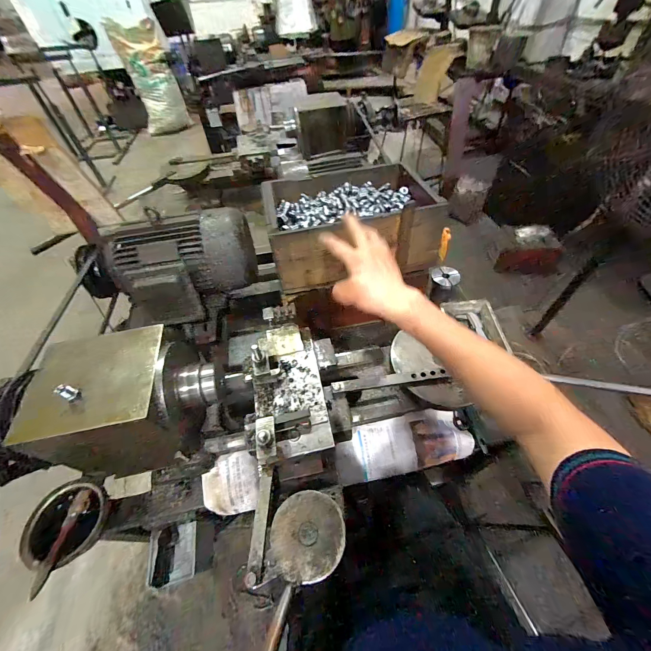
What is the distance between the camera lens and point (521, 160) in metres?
2.050

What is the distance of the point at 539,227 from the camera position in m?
1.851

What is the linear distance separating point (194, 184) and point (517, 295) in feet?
6.063

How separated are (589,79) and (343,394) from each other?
7.409 ft

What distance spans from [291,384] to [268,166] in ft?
2.974

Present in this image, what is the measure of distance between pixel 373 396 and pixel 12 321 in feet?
3.079

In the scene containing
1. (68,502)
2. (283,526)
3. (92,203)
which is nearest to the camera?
(283,526)

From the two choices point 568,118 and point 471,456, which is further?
point 568,118

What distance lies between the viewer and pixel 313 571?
1.220 ft

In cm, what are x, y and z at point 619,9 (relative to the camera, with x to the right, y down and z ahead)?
(137.6, -148.2, 138.3)

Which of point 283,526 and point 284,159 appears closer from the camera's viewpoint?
point 283,526

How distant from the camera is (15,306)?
30.81 inches

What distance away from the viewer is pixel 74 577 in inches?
39.89

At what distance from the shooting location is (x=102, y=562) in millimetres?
1066

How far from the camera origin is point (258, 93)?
7.434 feet

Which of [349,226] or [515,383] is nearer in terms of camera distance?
[515,383]

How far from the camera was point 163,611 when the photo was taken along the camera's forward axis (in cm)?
101.9

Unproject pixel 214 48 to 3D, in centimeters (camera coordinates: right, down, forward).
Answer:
(-78.6, -196.2, 209.4)

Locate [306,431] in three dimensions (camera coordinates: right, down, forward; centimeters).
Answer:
(-2.9, 16.0, 44.8)

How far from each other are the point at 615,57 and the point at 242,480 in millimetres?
2437

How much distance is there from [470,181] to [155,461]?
8.795 feet

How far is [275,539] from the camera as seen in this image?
39.4 centimetres

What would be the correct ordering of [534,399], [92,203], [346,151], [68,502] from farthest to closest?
[346,151] > [92,203] > [68,502] > [534,399]
